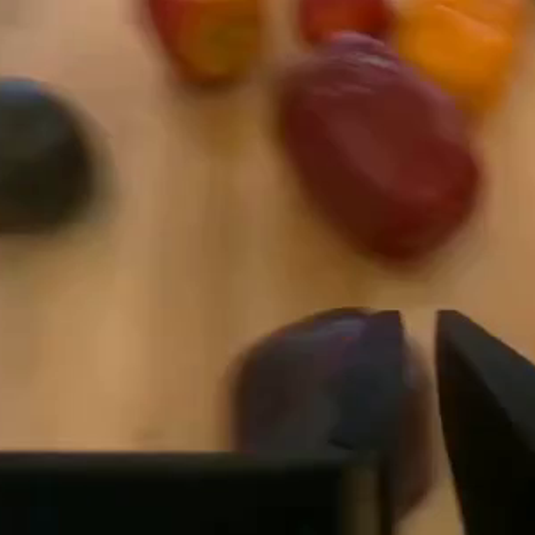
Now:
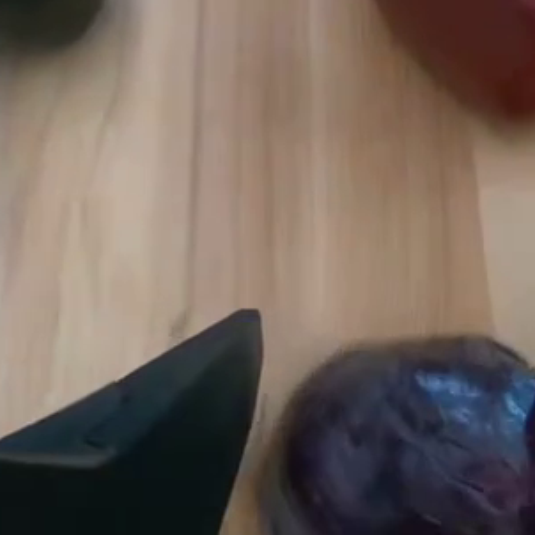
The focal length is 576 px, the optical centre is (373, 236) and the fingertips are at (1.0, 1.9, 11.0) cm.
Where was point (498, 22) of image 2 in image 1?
[367, 200]
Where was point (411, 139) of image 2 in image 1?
[324, 276]
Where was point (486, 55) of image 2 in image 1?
[363, 221]
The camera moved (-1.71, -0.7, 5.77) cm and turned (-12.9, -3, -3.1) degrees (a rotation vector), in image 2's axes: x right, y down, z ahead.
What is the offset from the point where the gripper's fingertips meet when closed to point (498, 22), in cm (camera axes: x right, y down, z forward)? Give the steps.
Same point in image 1: (367, 200)
Lens distortion: small
Corrected for the turn = (367, 200) rotated by (12.9, 3, 3.1) degrees = (403, 66)
Shift in x = 403 - 498 = -95 px
Pixels from centre = 403 - 373 = 30 px
Depth = (focal length × move right - pixels from centre × move ahead) / shift = (576 × (-1.71) - 30 × 5.77) / (-95) = (-984.96 - 173.1) / (-95) = -1158.06 / (-95) = 12.2 cm
Right of the camera = (x - centre x) × depth / focal length = (498 - 373) × 12.2 / 576 = 2.6 cm
Down from the camera = (y - centre y) × depth / focal length = (22 - 236) × 12.2 / 576 = -4.5 cm
Offset = (right, down, depth) - fingertips = (2.6, -4.5, 12.2) - (1.0, 1.9, 11.0) = (1.6, -6.4, 1.2) cm
Between the fingers? no
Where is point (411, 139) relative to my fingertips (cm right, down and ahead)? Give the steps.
Same point in image 1: (324, 276)
Lens distortion: small
Corrected for the turn = (324, 276) rotated by (12.9, 3, 3.1) degrees = (355, 144)
Shift in x = 355 - 411 = -56 px
Pixels from centre = 355 - 373 = -18 px
Depth = (focal length × move right - pixels from centre × move ahead) / shift = (576 × (-1.71) - (-18) × 5.77) / (-56) = (-984.96 - (-103.86)) / (-56) = -881.1 / (-56) = 15.7 cm
Right of the camera = (x - centre x) × depth / focal length = (411 - 373) × 15.7 / 576 = 1.0 cm
Down from the camera = (y - centre y) × depth / focal length = (139 - 236) × 15.7 / 576 = -2.6 cm
Offset = (right, down, depth) - fingertips = (1.0, -2.6, 15.7) - (1.0, 1.9, 11.0) = (0.0, -4.5, 4.7) cm
Between the fingers? no
